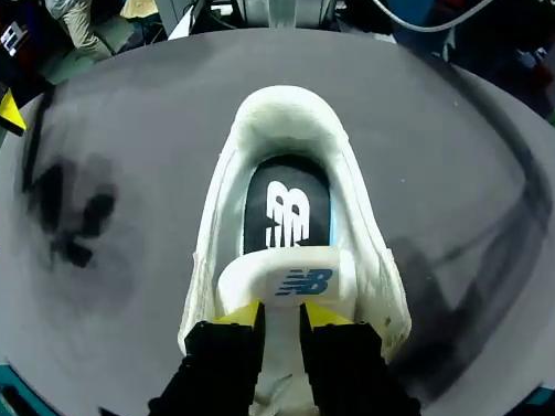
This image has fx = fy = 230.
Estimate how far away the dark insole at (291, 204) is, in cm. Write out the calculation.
Physical span ≈ 5.8 cm
Edge pixels: (246, 204), (329, 204)
Apparent span = 329 - 246 = 83 px
Distance from the camera = focal length * physical span / apparent span = 230 * 5.8 / 83 = 16.1 cm
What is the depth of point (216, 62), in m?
0.248
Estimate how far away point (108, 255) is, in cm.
17.9
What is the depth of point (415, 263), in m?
0.194
